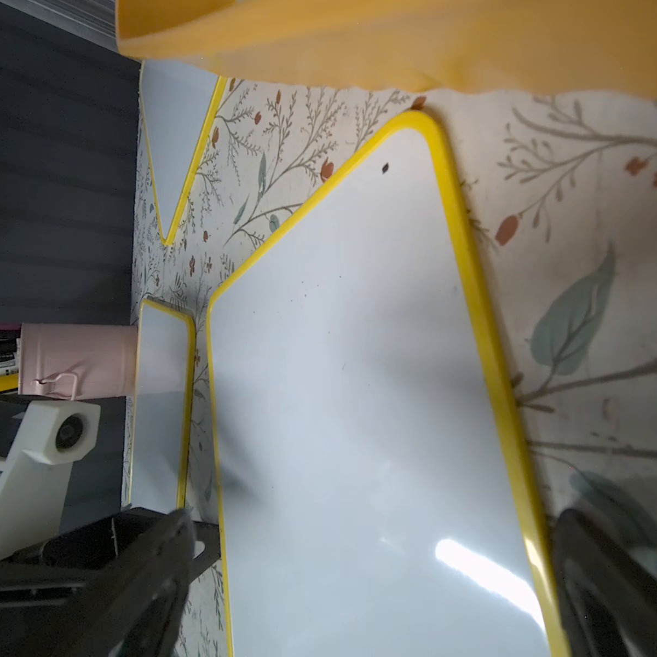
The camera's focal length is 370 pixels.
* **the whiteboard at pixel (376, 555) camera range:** 144 millimetres
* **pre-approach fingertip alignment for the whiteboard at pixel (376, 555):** 1 millimetre to the left, then 52 millimetres down
